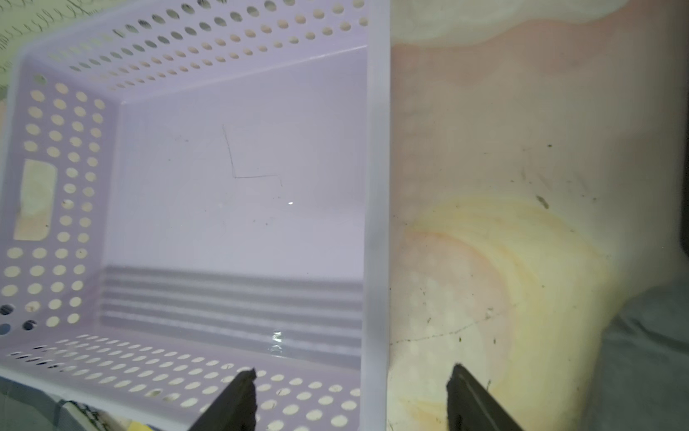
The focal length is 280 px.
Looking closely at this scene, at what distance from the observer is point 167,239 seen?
274 millimetres

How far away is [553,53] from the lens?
18.1cm

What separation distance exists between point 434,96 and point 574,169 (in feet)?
0.324

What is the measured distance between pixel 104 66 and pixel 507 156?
351 millimetres

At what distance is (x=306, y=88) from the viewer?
0.238 meters

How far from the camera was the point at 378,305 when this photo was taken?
0.377 feet

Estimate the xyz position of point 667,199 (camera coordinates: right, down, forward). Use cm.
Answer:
(17.8, -0.8, 15.1)

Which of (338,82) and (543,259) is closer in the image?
(543,259)

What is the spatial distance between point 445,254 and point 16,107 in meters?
0.386

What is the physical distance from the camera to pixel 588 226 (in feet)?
0.533

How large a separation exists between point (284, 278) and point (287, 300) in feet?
0.052

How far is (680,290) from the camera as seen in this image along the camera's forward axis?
0.124 meters

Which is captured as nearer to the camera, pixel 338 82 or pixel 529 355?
pixel 529 355

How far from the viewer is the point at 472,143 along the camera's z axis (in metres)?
0.191

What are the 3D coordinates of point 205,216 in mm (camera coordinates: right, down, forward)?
(-128, 1, 259)

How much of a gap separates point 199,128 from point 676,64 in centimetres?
34.8

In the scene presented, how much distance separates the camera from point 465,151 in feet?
0.629

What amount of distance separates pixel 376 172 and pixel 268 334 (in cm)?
16.5

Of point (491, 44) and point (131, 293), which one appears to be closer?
point (491, 44)

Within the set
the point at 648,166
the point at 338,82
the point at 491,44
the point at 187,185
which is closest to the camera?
the point at 648,166

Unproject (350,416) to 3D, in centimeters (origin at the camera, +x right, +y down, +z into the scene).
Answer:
(0.3, 10.0, 14.6)

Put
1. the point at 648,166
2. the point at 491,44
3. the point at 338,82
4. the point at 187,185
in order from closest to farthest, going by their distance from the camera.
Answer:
the point at 648,166 → the point at 491,44 → the point at 338,82 → the point at 187,185

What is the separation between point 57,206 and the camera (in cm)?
27.5
